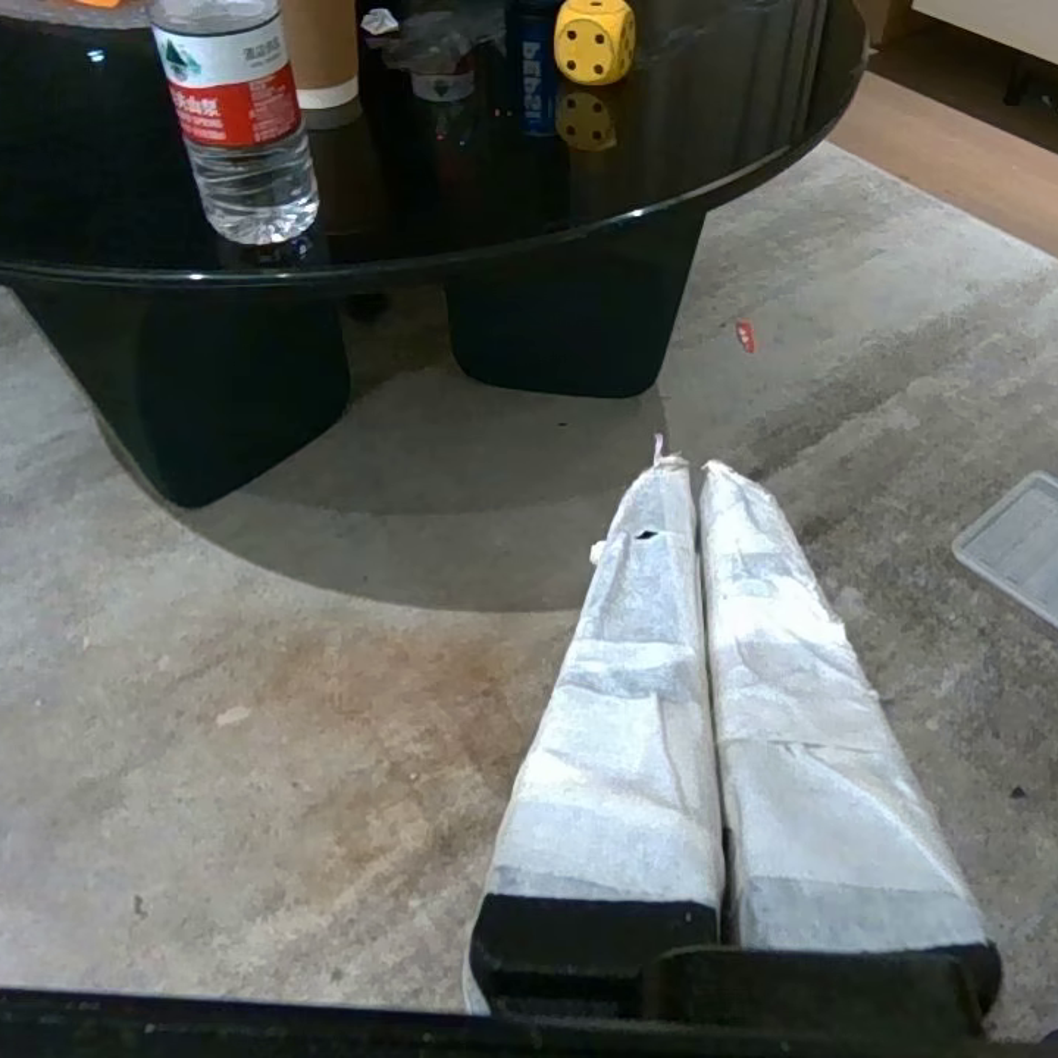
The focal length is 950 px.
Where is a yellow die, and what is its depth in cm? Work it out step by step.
Pixel: (591, 60)
Endpoints: (556, 42), (634, 42)
Size in pixels = 634 − 556 = 78 px
Real size ≈ 5.7 cm
Distance from the camera = focal length × real size ÷ size in pixels = 950 × 5.7 ÷ 78 = 69.4 cm
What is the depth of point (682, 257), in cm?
98.9
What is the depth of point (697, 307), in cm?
126.0
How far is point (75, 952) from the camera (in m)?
0.697
